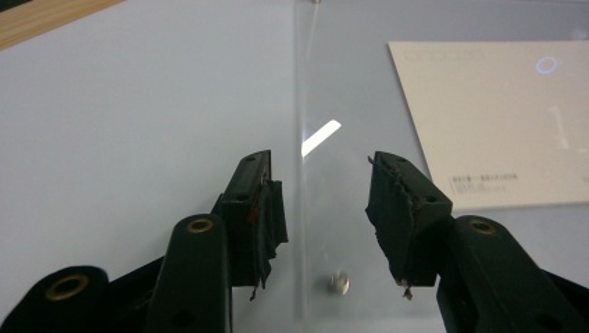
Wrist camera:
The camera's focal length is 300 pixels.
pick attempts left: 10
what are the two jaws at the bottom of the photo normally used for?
they're used for gripping and picking things up.
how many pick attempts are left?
10 pick attempts
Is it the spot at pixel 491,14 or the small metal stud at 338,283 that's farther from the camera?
The spot at pixel 491,14.
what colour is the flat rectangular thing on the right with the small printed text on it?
it's a pale beige or cream colour.
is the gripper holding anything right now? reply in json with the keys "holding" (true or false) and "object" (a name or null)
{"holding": false, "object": null}
